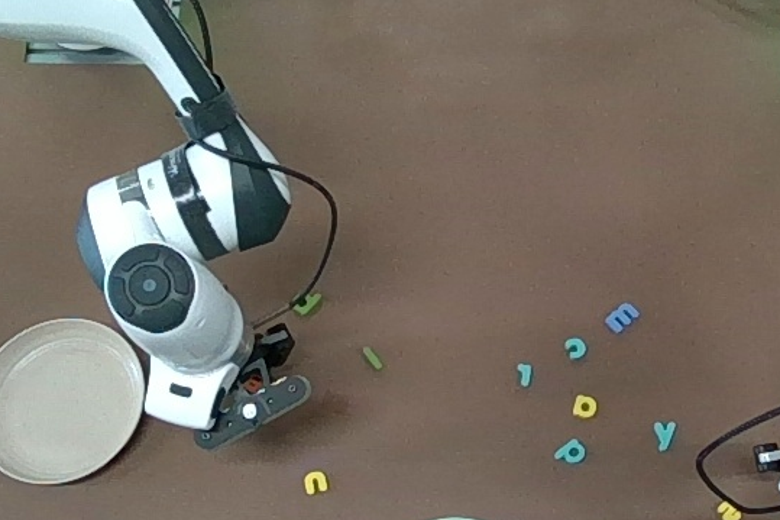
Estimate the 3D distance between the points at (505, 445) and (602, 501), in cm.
12.8
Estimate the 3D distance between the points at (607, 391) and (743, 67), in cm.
49.8
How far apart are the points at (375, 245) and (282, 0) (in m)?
0.400
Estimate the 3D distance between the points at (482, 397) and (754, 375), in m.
0.325
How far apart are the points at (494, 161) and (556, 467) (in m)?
0.409
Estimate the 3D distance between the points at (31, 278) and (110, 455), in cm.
26.3
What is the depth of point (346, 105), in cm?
124.4
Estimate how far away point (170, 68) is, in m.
0.748
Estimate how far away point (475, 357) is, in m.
1.129
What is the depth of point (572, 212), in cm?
119.1
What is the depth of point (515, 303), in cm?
115.1
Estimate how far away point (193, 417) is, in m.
0.885
